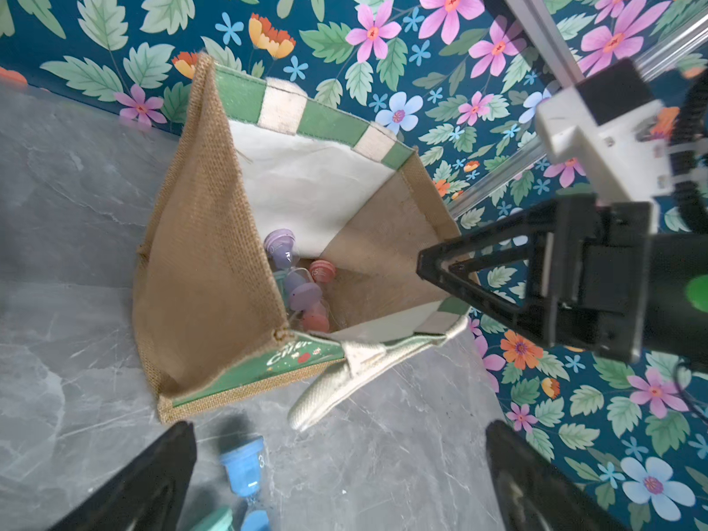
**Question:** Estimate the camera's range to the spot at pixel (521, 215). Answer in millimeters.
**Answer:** 151 mm

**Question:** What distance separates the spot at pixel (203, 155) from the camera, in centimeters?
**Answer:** 17.5 cm

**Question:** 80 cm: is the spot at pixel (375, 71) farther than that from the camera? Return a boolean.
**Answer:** false

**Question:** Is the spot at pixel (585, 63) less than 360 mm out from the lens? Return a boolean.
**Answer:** false

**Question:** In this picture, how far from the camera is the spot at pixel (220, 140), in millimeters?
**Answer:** 169 mm

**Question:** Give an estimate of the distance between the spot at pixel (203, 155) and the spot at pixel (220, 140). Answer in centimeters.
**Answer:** 1.5 cm

